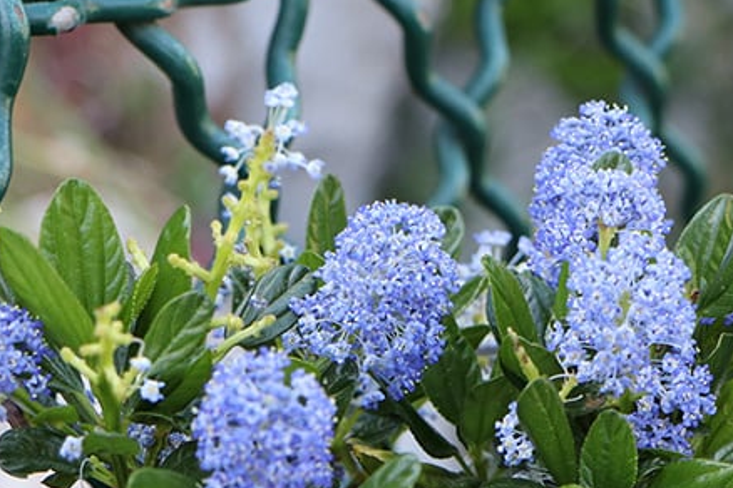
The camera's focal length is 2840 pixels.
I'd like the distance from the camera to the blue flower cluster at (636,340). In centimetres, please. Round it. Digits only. 50
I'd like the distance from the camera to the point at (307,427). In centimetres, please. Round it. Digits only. 47
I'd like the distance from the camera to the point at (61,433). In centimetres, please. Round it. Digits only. 50
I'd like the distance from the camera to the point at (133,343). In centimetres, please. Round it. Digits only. 50
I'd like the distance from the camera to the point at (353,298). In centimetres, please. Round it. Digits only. 50
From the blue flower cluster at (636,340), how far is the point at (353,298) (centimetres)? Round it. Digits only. 5
